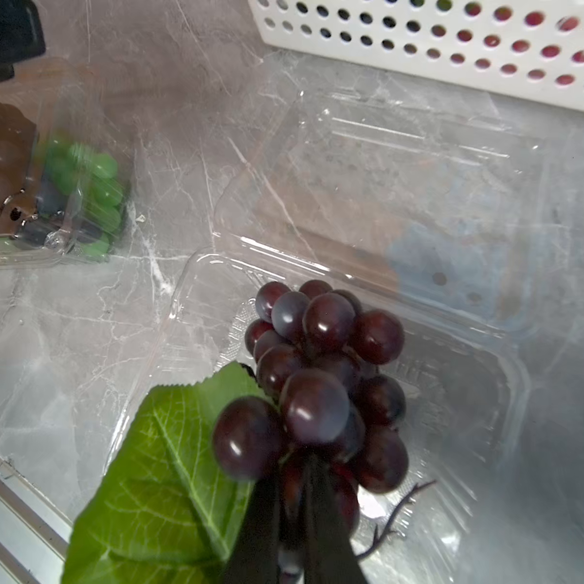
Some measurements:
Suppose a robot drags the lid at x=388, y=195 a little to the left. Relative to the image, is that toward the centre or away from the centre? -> Toward the centre
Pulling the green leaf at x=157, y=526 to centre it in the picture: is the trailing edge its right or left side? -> Left
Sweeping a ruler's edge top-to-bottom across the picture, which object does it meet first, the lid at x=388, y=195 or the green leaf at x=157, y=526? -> The lid
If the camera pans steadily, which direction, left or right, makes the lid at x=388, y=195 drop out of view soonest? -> Left
